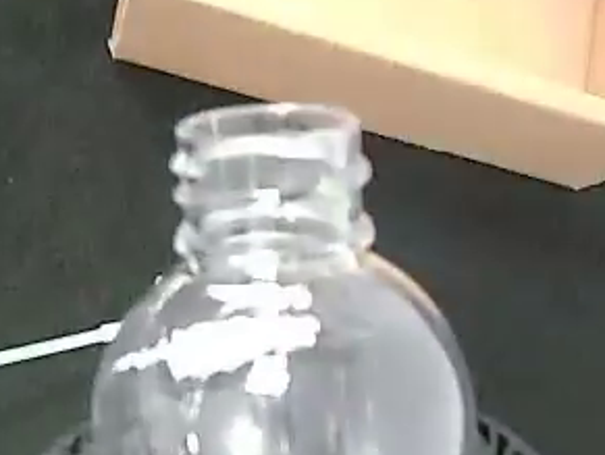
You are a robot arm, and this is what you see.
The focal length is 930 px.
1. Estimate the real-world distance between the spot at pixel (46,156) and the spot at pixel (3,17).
38 millimeters.
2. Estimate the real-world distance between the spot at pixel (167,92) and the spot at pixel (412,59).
74 millimeters.
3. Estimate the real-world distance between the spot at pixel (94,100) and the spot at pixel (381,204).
84 millimeters.
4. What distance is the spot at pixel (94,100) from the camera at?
259 millimeters.
